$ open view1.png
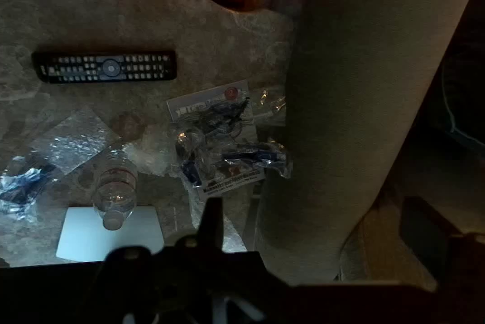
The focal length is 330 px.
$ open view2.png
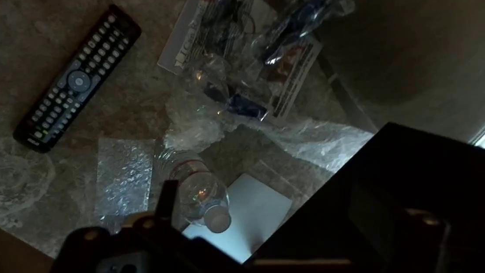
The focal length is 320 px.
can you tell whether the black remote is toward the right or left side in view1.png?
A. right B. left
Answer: B
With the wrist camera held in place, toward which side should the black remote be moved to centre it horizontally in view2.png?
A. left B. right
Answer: B
